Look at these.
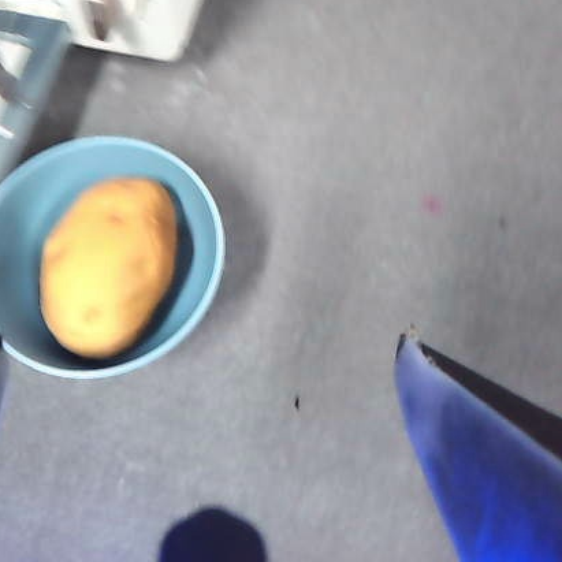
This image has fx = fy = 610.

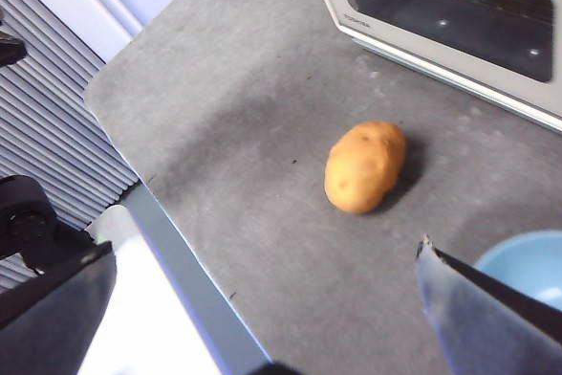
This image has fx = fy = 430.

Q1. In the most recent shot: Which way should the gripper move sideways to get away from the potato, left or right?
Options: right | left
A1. left

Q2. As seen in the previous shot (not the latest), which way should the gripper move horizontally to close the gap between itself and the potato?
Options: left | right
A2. left

